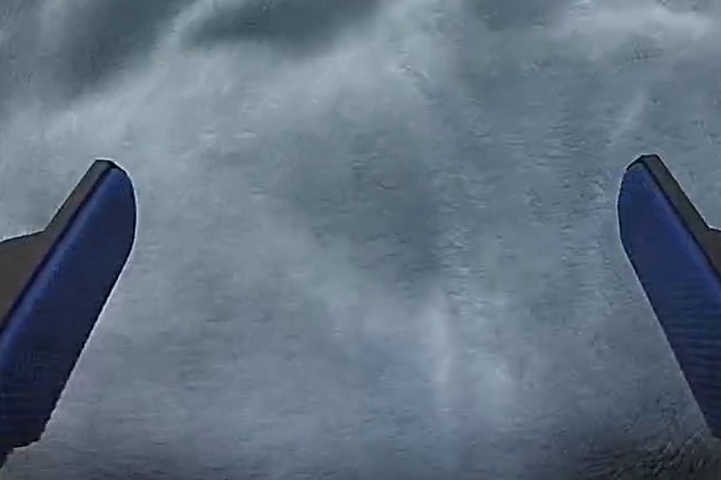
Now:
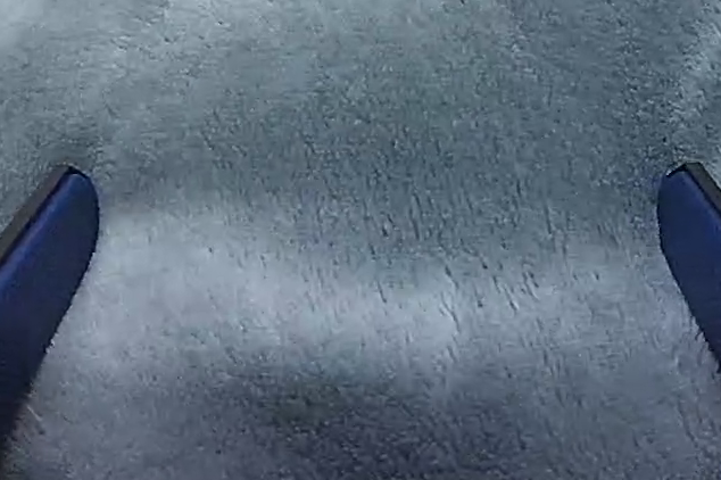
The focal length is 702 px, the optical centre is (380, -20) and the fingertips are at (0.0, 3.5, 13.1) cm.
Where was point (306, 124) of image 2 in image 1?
[348, 193]
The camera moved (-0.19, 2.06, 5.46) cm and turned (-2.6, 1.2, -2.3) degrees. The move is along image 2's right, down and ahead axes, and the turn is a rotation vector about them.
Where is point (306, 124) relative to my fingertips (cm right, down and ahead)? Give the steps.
Match in image 1: (348, 193)
Lens distortion: too large to triangulate
Depth by eye ≈ 10.7 cm
Right of the camera = (x - centre x) · depth / focal length = (306 - 380) · 10.7 / 702 = -1.1 cm
Down from the camera = (y - centre y) · depth / focal length = (124 - (-20)) · 10.7 / 702 = 2.2 cm
Offset = (right, down, depth) - fingertips = (-1.1, 2.2, 10.7) - (0.0, 3.5, 13.1) = (-1.1, -1.3, -2.4) cm
Between the fingers? no
